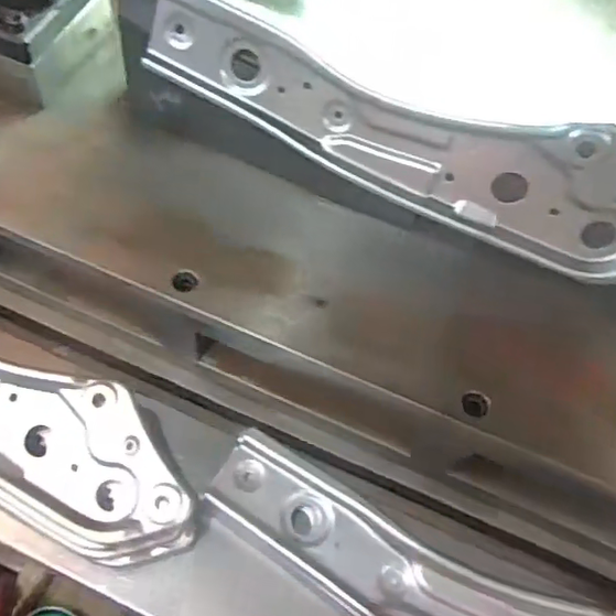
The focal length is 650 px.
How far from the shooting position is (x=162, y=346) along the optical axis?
60.9 cm

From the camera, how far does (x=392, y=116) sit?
503mm

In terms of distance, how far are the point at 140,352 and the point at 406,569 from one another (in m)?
0.312

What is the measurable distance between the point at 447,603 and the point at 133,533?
0.253 meters

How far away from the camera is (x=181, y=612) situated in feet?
1.886

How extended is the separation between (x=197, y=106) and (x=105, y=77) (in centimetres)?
17.4

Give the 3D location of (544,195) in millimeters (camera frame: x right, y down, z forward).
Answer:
(177, -85, 509)

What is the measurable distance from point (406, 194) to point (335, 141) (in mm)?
72

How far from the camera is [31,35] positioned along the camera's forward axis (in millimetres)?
540

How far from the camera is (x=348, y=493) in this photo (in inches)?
21.81

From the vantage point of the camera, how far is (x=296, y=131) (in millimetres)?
526

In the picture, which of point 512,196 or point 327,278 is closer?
point 512,196

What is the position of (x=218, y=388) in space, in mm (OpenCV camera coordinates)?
(-89, 79, 615)

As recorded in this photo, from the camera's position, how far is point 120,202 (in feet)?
1.904

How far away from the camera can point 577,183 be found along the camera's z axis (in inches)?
19.52

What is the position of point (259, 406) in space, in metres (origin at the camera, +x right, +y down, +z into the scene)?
(-0.050, 0.095, 0.617)

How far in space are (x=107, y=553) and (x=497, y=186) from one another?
0.417 metres

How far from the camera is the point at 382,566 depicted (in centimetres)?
52.5

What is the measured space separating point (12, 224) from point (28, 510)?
0.245m

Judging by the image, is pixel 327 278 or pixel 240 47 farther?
pixel 327 278

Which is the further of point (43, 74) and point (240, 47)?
point (43, 74)
